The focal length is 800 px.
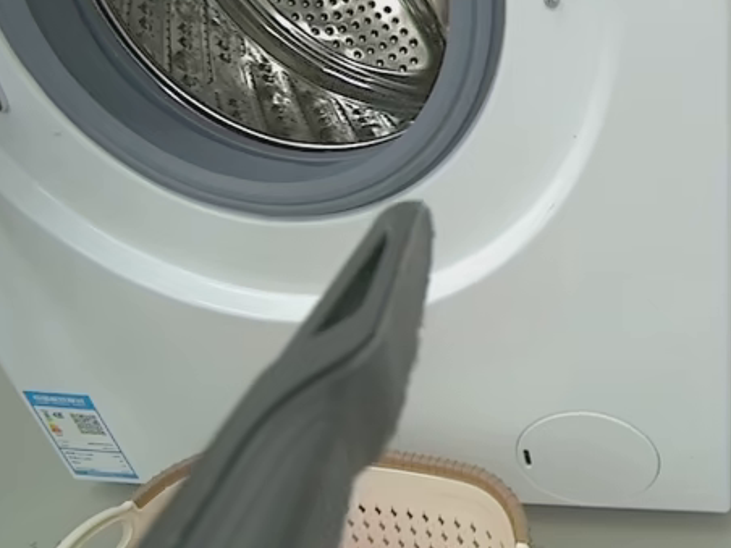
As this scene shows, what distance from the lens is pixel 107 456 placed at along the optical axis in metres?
0.824

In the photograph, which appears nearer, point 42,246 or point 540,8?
point 540,8

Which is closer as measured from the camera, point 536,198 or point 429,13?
point 536,198

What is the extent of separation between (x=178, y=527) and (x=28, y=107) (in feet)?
1.972

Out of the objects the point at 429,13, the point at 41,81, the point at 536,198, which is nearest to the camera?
the point at 536,198

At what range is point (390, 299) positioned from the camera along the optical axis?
3.80 inches

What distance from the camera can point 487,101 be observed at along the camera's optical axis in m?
0.490

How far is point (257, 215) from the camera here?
23.86 inches

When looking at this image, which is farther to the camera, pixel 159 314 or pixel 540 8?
pixel 159 314

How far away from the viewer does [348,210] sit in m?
0.579

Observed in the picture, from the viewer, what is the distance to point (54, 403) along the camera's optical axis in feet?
2.621

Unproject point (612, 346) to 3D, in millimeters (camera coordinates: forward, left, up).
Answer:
(553, -171, -53)

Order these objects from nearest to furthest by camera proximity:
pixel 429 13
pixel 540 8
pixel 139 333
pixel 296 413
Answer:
pixel 296 413
pixel 540 8
pixel 139 333
pixel 429 13

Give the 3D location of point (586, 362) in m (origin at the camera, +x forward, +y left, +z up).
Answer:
(0.570, -0.157, -0.066)

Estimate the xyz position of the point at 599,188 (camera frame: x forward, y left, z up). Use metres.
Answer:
(0.477, -0.141, 0.052)

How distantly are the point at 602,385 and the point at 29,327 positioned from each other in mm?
467

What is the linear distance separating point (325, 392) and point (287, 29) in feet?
2.738

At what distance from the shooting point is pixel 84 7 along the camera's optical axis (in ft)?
1.996

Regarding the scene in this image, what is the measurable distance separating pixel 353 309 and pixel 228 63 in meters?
0.777

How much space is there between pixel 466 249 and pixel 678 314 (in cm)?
15.3

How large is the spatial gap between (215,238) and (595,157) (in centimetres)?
29.9

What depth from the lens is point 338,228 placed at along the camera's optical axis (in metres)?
0.587

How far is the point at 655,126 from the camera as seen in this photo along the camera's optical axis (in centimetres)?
43.9
